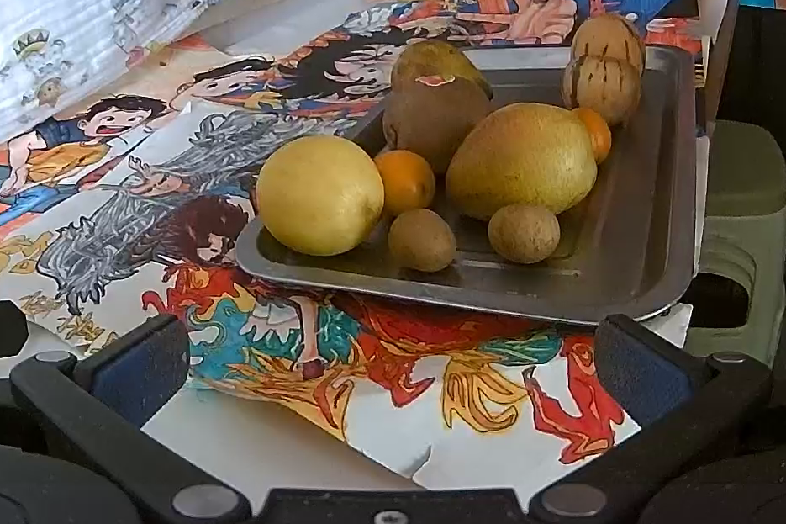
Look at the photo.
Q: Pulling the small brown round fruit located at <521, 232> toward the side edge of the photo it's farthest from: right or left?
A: left
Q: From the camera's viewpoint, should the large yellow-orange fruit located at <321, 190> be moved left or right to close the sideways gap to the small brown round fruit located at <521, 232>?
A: right
